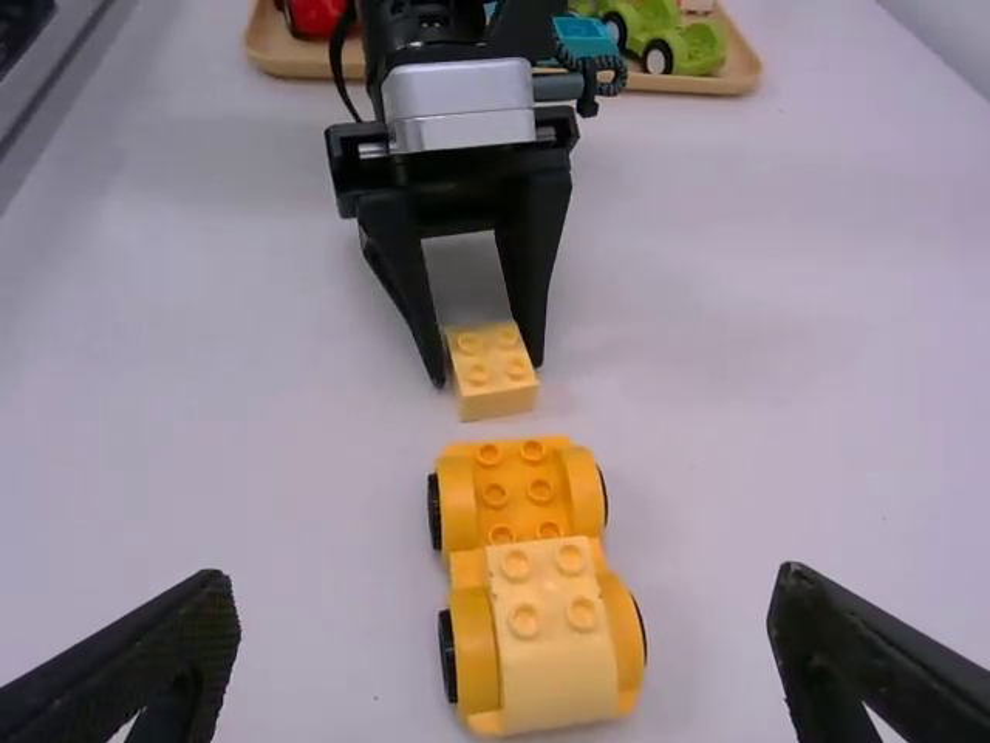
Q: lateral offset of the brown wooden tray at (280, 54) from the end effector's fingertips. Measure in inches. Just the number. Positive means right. -6.1
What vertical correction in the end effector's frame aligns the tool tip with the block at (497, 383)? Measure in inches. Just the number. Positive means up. -1.4
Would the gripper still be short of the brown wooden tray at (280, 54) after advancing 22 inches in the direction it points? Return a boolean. False
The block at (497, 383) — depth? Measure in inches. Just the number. 9.7
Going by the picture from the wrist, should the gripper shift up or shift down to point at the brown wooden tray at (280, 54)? up
